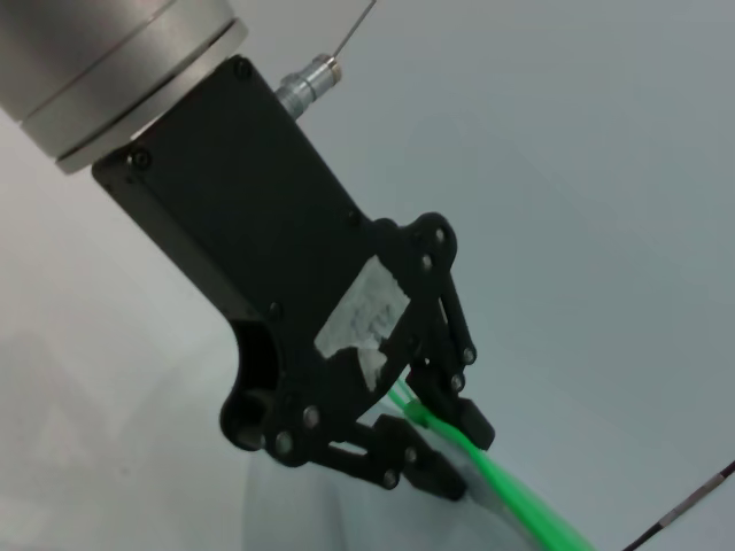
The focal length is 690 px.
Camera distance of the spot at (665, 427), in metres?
around 0.412 m
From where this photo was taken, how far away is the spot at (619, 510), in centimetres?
around 42.6 cm
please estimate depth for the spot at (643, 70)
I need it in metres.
around 0.417 m
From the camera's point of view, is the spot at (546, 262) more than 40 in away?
nope
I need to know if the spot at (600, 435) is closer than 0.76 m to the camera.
yep
